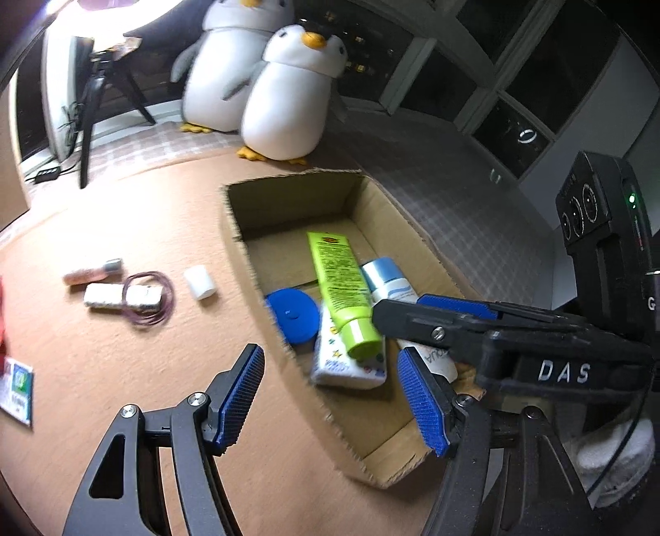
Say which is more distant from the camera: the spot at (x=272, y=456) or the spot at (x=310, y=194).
the spot at (x=310, y=194)
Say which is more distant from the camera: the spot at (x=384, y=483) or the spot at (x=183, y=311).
the spot at (x=183, y=311)
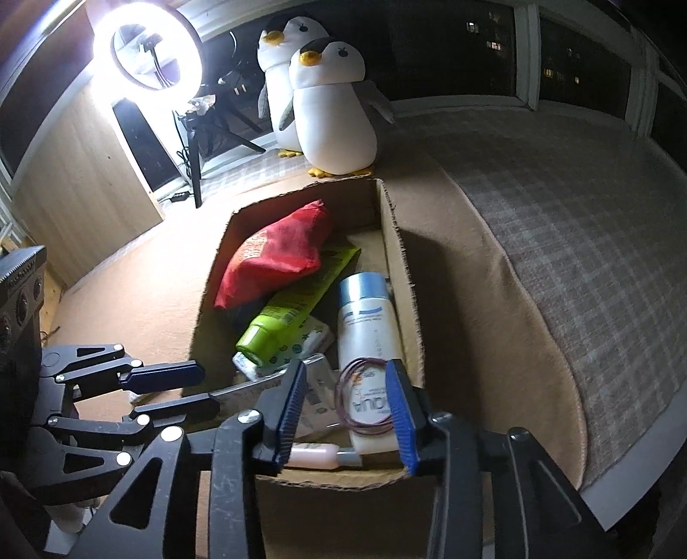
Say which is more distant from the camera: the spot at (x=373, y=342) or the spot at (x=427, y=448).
the spot at (x=373, y=342)
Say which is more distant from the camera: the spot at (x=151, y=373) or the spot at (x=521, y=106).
the spot at (x=521, y=106)
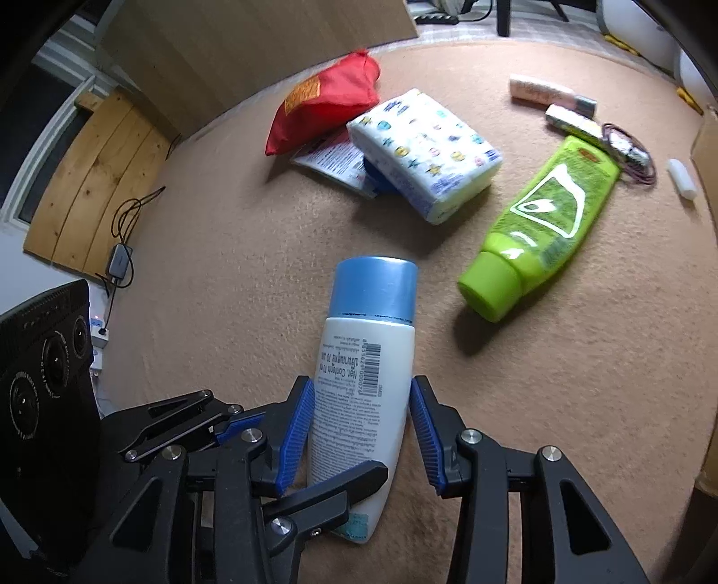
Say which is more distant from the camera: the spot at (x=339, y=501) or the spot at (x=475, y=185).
the spot at (x=475, y=185)
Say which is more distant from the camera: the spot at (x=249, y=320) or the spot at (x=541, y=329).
the spot at (x=249, y=320)
